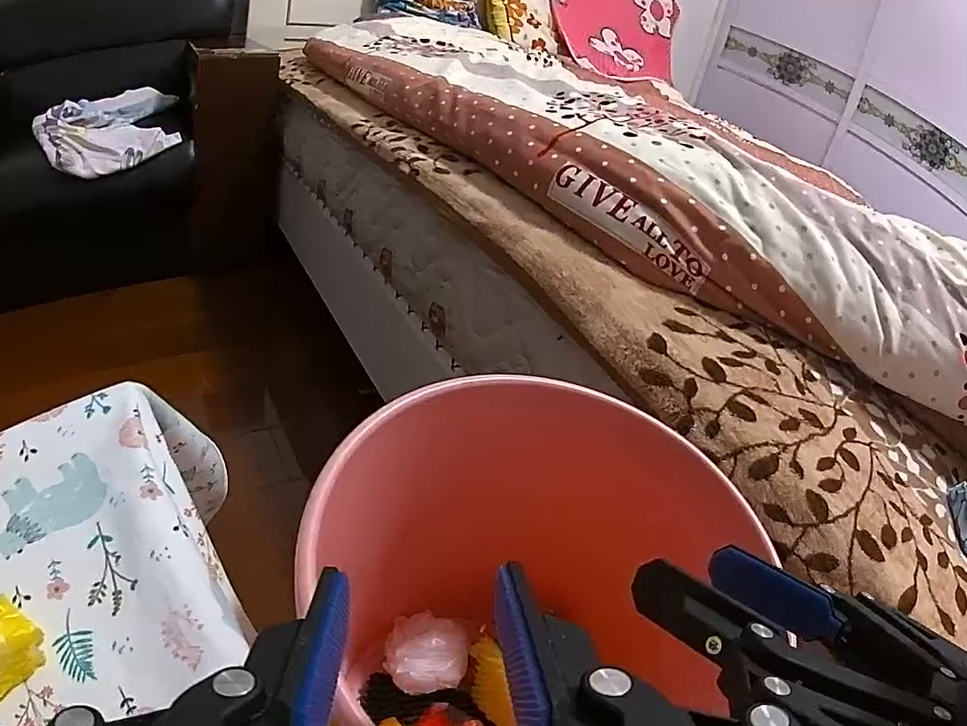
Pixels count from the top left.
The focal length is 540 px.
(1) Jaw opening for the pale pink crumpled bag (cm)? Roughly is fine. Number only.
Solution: 6
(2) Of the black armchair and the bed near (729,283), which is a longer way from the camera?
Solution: black armchair
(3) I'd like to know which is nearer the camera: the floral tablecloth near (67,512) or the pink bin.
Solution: floral tablecloth
